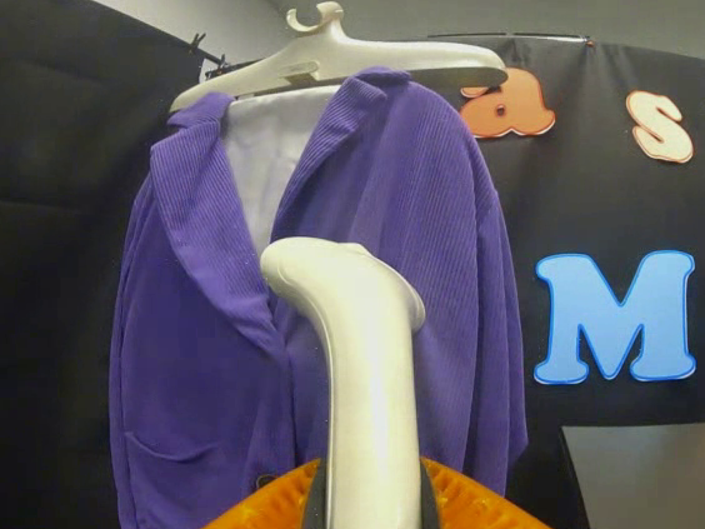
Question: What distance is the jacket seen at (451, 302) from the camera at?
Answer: 26.7 centimetres or so.

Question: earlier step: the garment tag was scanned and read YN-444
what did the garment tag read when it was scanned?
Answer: it read YN-444

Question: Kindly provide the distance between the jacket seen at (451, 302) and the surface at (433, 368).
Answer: That's roughly 5.2 centimetres.

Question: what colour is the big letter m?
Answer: it's light blue with a brighter blue edge.

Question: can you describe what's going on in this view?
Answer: a corduroy jacket is hanging on a pale hanger in front of a black backdrop with big cut-out letters on it. a smooth off-white object with a curved top sticks up in front of it, with orange gripper parts at the bottom edge.

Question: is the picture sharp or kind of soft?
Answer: a bit soft and grainy

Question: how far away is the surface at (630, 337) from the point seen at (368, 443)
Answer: I get 78.1 centimetres.

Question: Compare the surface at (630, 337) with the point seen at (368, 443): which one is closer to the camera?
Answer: The nearer one is the point seen at (368, 443).

